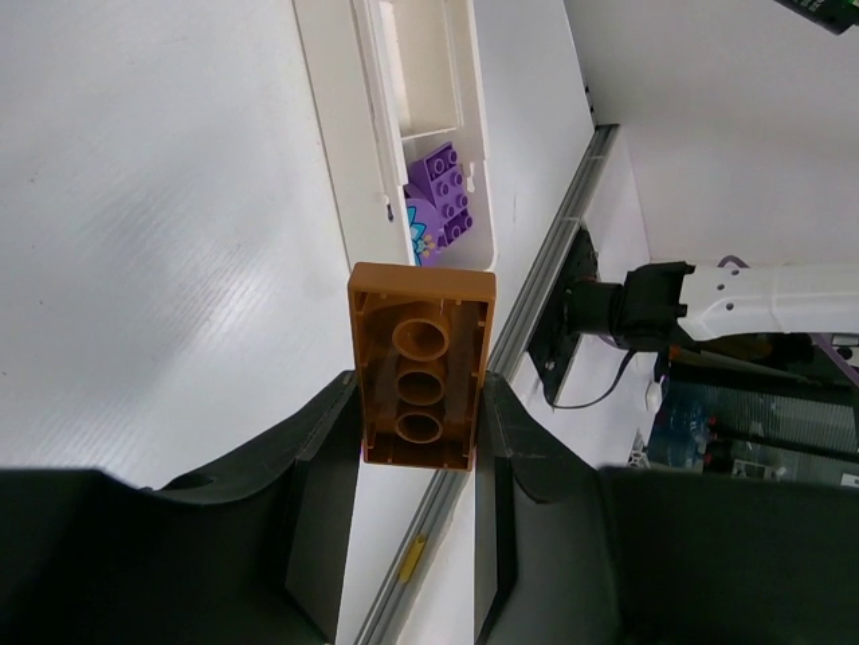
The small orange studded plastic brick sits 11.8 cm from the camera.
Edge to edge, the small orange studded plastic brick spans 3.1 cm.
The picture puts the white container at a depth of 35.9 cm.
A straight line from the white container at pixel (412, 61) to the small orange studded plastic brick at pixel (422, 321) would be 30.2 cm long.
